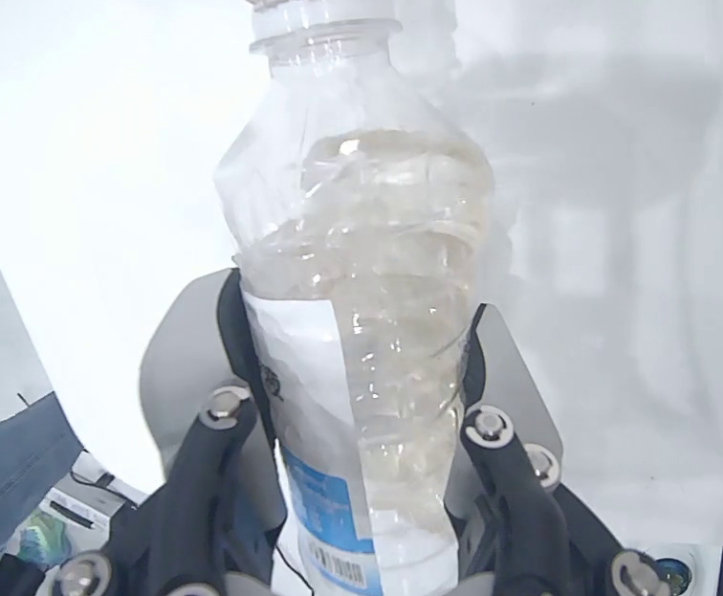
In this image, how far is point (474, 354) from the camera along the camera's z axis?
11.5 cm

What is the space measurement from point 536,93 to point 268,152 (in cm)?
8.0

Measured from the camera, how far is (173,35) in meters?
0.145

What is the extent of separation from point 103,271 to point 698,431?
23.1cm

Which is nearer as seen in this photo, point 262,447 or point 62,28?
point 262,447

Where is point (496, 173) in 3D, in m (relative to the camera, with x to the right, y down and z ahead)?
(0.040, -0.037, 0.137)

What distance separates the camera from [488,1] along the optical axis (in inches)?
4.76

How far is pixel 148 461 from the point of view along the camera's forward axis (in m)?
0.220

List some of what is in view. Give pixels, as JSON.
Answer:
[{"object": "clear water bottle", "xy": [352, 256]}]

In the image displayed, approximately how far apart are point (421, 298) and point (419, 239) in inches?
0.51

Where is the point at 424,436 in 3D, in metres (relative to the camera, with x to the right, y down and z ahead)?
(0.015, 0.034, 0.109)

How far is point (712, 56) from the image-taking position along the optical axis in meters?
0.112

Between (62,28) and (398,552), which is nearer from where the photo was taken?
(398,552)

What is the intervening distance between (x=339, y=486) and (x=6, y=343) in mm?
1389

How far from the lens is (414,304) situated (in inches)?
3.91

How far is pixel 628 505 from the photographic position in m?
0.169

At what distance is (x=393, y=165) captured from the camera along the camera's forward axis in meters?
0.091

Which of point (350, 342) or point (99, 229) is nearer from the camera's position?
point (350, 342)
